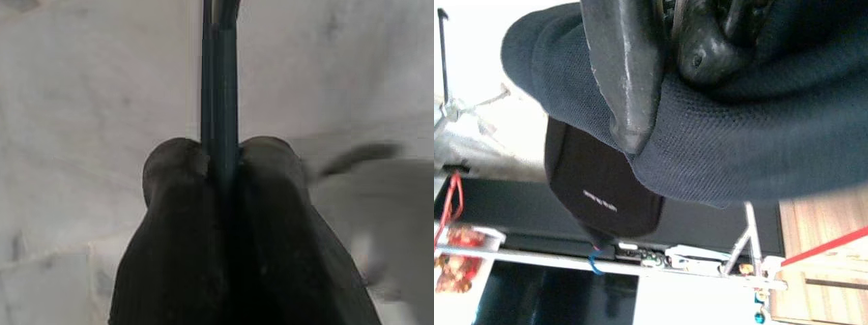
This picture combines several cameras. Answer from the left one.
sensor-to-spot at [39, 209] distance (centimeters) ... 65.2
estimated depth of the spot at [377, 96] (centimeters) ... 61.7
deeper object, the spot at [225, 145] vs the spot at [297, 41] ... spot at [297, 41]
